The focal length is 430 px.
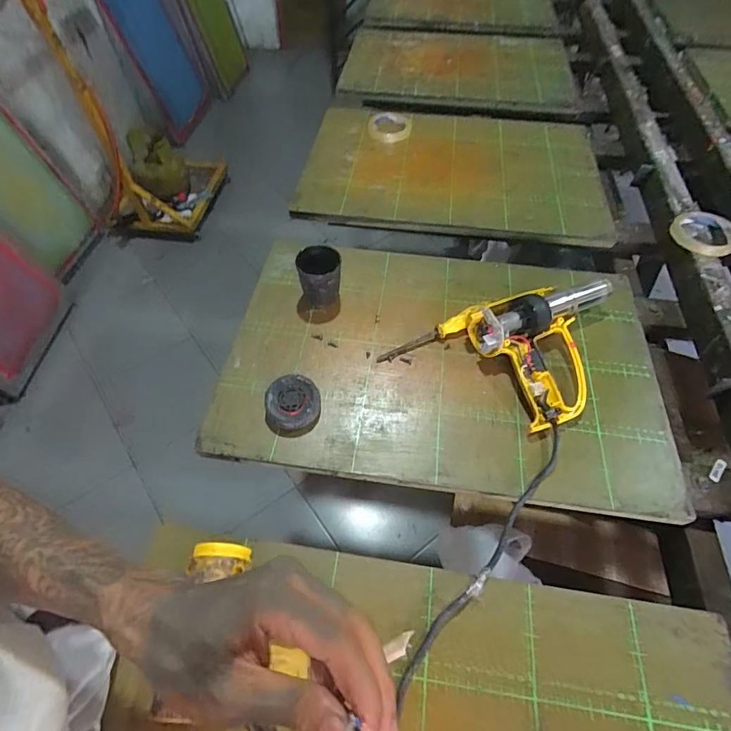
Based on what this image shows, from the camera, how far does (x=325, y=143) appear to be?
3.173ft

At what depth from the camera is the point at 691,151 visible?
1.011m

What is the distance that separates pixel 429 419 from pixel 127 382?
1582mm

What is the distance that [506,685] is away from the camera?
1.333ft

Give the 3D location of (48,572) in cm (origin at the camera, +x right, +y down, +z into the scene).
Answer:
(-19.6, 12.8, 26.8)

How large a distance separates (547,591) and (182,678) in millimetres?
373

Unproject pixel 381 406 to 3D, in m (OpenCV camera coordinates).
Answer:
(0.021, 0.055, 0.576)

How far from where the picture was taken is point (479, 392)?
1.930ft

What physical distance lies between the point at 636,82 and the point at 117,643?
1377 mm

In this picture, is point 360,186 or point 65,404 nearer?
point 360,186

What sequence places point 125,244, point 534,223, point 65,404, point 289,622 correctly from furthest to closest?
1. point 125,244
2. point 65,404
3. point 534,223
4. point 289,622

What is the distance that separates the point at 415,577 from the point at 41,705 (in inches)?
12.55

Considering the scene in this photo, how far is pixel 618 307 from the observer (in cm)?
67.9

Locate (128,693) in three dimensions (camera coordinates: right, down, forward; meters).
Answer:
(-0.222, 0.307, 0.406)

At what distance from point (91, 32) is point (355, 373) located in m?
2.148

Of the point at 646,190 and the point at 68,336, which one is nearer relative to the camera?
the point at 646,190

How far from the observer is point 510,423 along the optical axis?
565mm

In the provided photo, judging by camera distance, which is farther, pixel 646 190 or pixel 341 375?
pixel 646 190

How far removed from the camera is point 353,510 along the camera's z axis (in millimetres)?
1468

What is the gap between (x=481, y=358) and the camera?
2.019 feet

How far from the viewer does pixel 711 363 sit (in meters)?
0.621

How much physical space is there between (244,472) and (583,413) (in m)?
1.287

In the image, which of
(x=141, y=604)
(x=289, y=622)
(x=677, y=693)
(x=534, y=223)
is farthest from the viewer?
(x=534, y=223)
